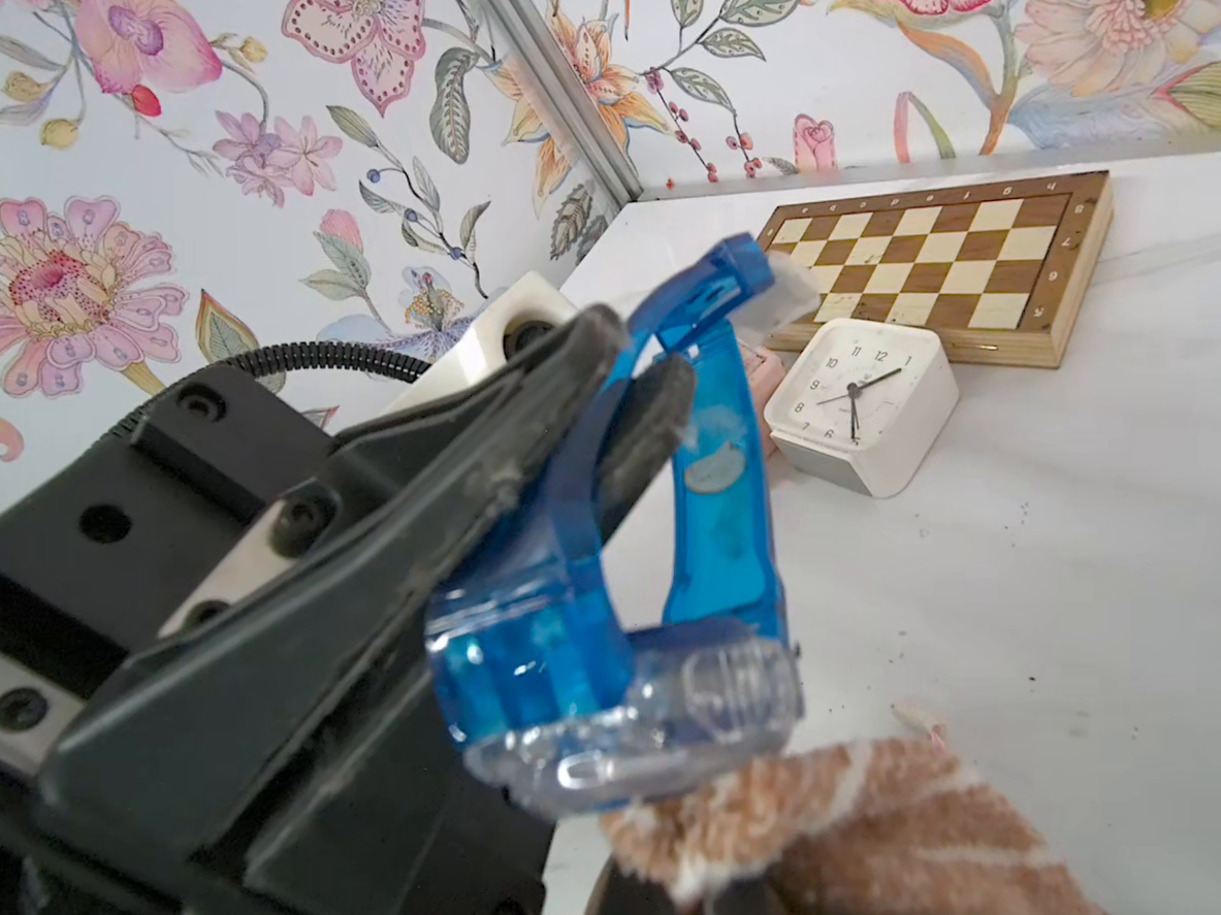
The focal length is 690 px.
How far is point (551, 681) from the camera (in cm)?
6.8
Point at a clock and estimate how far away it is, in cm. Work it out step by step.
Pixel: (863, 402)
Edge pixels: (816, 475), (915, 328)
Apparent size = sqrt((915 - 816)^2 + (475 - 328)^2) = 177 px
Actual size ≈ 9.6 cm
Distance from the camera = focal length * actual size / apparent size = 690 * 9.6 / 177 = 37.4 cm
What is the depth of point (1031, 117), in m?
0.516
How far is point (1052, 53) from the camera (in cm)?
47.9
